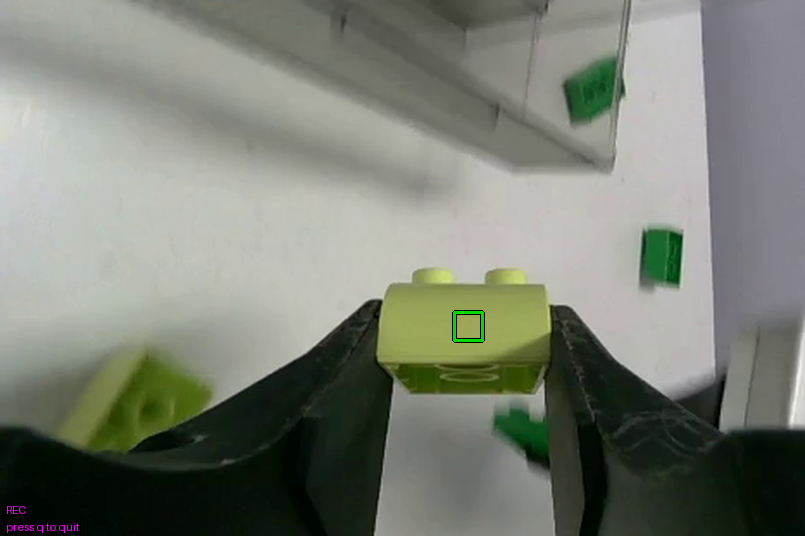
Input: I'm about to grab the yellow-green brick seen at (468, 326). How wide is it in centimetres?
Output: 3.2
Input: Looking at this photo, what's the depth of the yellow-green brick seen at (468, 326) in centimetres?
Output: 12.7
